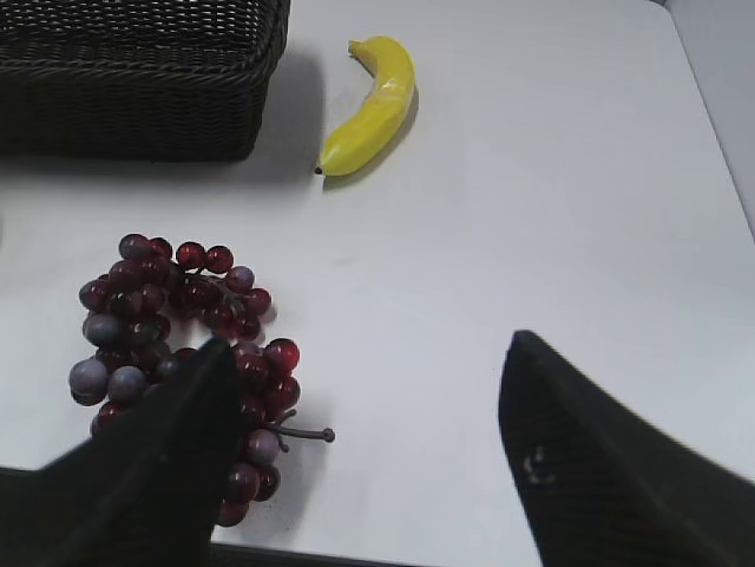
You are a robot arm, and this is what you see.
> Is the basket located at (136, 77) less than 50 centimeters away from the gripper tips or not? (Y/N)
Y
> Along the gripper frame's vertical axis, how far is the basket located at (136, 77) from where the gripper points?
Up by 28 millimeters
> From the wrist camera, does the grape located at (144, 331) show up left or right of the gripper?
Left
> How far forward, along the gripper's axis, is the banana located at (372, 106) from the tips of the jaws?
374 millimeters
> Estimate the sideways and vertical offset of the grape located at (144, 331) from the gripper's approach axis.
Left by 122 millimeters / down by 92 millimeters
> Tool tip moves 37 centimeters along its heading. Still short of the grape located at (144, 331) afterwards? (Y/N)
N
